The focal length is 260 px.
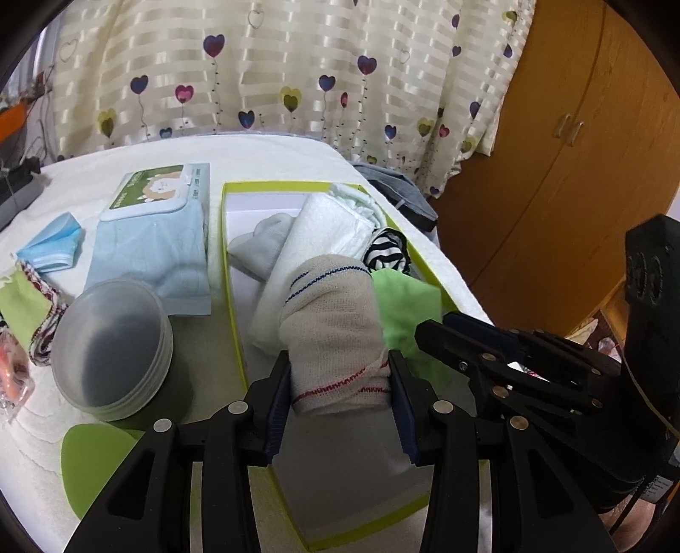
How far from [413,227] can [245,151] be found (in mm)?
284

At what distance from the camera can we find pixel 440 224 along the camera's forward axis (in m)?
1.012

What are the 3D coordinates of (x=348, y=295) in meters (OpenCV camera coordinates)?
(0.004, 0.003, 0.109)

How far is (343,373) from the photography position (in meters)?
0.090

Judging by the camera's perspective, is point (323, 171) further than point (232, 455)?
Yes

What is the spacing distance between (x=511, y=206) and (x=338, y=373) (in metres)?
0.922

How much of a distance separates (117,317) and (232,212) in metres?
0.174

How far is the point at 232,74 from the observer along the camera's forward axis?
1.352ft

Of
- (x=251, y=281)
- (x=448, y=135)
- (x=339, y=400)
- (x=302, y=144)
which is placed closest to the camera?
(x=339, y=400)

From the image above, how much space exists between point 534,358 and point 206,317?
213 millimetres

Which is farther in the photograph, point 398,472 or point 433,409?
point 398,472

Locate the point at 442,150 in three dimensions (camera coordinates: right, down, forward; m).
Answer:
(0.363, -0.487, 0.783)

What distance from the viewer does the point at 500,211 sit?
769 mm

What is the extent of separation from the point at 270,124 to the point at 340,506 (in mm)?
734

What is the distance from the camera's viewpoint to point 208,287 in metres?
0.137

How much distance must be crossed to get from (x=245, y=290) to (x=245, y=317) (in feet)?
0.078

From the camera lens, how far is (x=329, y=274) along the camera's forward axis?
114 mm

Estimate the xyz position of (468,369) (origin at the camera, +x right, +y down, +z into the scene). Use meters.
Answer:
(0.059, 0.037, 0.105)

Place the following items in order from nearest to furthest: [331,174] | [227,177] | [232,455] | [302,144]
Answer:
[232,455] < [227,177] < [331,174] < [302,144]

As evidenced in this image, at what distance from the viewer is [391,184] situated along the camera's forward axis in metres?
0.688

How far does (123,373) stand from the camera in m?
0.083

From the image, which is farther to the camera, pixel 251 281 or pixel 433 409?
pixel 251 281

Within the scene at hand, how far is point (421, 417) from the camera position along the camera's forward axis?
7.3 cm
